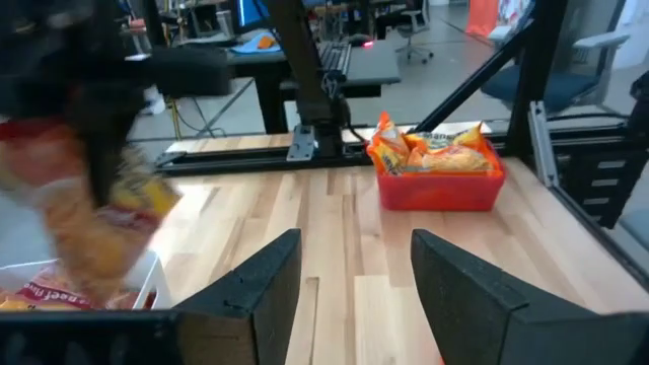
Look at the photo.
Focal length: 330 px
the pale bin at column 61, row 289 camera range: 327 mm
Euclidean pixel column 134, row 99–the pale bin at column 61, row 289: 261 mm
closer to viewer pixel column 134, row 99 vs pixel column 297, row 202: pixel column 134, row 99
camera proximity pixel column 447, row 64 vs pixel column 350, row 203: pixel column 350, row 203
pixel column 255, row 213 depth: 546 mm
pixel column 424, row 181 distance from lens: 478 mm
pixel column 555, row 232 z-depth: 443 mm
